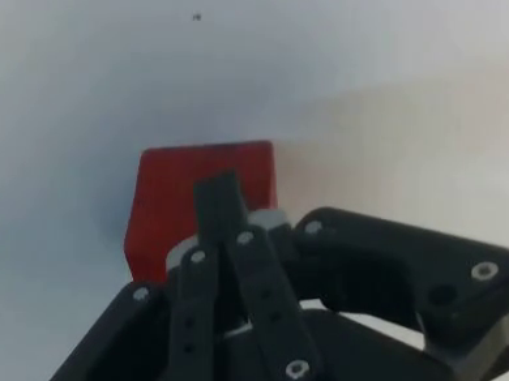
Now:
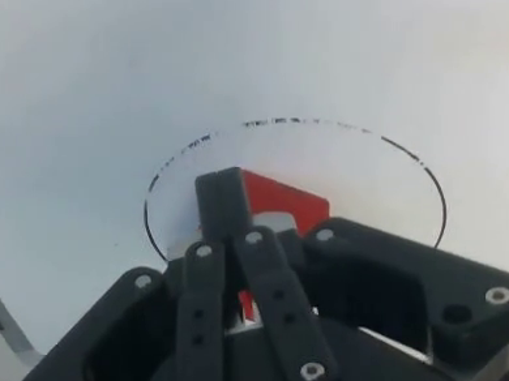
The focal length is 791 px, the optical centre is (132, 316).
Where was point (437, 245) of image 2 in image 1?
out of view
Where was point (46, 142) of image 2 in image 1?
[35, 320]
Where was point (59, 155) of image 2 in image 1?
[47, 330]
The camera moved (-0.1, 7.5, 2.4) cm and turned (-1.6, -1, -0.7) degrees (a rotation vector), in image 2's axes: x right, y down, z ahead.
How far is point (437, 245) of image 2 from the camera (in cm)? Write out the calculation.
In image 1: out of view, so can't triangulate
Estimated depth ≈ 40.8 cm
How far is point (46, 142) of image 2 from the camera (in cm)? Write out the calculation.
In image 1: (35, 320)
Lens distortion: small
With the camera's turn undone = (35, 320) rotated by (1.6, 1, 0.7) degrees = (49, 297)
Shift in y = 297 - 142 = 155 px
Pixels from centre = 297 - 316 = -19 px
Depth = (focal length * move down - pixels from centre * move ahead) / shift = (791 * 7.5 - (-19) * 2.4) / 155 = (5932.5 - (-45.6)) / 155 = 5978.1 / 155 = 38.6 cm
